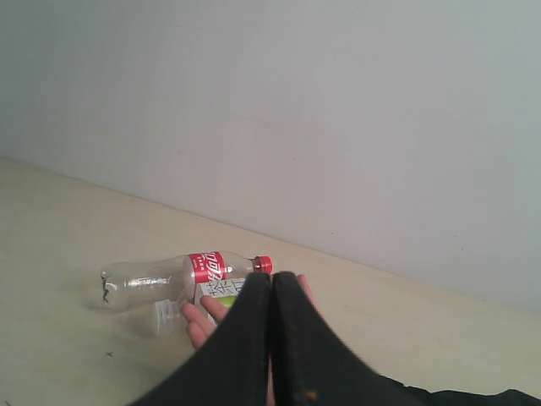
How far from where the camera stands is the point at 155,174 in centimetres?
84.5

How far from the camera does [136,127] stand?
0.82 metres

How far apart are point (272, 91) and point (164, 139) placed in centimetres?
24.5

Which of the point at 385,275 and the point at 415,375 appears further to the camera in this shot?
the point at 385,275

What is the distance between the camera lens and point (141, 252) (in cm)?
68.5

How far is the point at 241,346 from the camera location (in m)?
0.08

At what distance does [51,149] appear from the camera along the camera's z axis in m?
0.92

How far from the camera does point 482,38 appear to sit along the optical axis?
58.0cm

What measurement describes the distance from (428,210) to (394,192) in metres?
0.06

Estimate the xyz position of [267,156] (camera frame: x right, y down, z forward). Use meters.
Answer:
(-0.003, -0.054, 0.748)

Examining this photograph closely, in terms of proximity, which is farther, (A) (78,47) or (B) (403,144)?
(A) (78,47)

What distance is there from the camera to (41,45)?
0.83 metres

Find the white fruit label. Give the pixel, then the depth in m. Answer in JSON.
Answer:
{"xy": [221, 292], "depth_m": 0.517}

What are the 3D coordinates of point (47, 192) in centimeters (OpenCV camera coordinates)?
(-44.4, 1.1, 84.1)

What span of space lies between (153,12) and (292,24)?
0.831ft

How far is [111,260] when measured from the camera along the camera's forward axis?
65.3 cm

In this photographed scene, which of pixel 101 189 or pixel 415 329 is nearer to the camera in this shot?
pixel 415 329

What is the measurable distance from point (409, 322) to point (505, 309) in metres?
0.19
